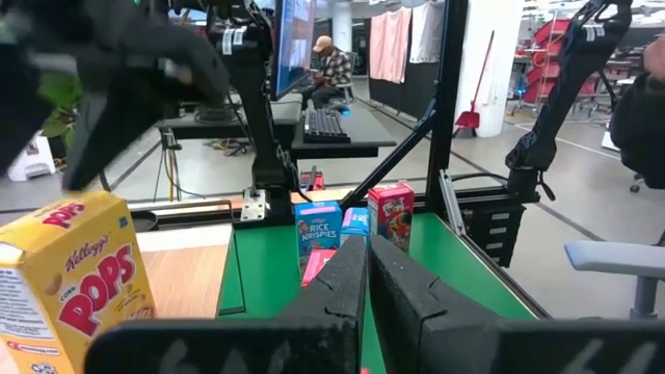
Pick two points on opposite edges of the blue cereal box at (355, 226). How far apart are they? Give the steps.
Actual span: about 3.7 cm
Edges: (342, 226), (368, 226)
Apparent span = 368 - 342 = 26 px
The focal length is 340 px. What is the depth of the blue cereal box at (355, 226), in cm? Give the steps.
Distance from the camera = focal length * actual span / apparent span = 340 * 3.7 / 26 = 48.4 cm
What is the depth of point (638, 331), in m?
0.035
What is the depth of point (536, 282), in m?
1.903
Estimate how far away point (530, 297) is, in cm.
52.1
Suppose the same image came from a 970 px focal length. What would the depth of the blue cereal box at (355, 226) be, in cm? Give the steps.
Distance from the camera = focal length * actual span / apparent span = 970 * 3.7 / 26 = 138.0 cm
